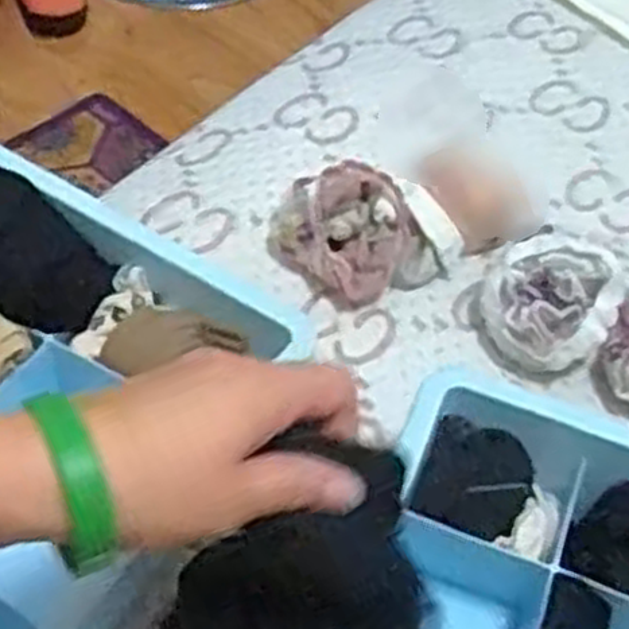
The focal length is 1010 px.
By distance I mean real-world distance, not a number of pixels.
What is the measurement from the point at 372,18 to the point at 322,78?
0.288ft

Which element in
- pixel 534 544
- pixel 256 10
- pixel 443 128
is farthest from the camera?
pixel 256 10

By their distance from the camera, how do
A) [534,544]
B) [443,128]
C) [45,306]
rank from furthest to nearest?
[443,128]
[45,306]
[534,544]

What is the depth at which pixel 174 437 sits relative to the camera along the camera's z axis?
324 millimetres

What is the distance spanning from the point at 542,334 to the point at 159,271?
0.208 m

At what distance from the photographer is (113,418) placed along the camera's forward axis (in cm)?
32.3

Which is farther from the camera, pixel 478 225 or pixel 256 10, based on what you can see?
pixel 256 10

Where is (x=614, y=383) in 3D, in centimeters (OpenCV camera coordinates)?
(16.3, 3.7, 54.2)

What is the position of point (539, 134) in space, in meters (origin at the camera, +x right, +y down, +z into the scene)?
(0.150, -0.121, 0.675)

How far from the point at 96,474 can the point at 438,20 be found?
533mm

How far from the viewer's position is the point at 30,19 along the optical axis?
1.391m

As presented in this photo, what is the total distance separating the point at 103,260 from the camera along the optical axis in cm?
51.8

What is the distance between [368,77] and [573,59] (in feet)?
0.488

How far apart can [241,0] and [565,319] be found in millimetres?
1080

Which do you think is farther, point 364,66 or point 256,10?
point 256,10

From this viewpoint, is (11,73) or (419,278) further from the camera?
(11,73)

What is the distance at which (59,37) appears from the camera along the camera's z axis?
55.43 inches

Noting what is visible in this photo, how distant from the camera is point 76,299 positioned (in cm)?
51.3

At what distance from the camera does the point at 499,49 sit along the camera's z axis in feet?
2.377

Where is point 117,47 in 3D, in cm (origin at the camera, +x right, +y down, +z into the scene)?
(-27.7, -37.6, 145.1)

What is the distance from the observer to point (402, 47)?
73.0 centimetres

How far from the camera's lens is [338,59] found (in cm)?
72.3

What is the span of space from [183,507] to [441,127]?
16.31 inches
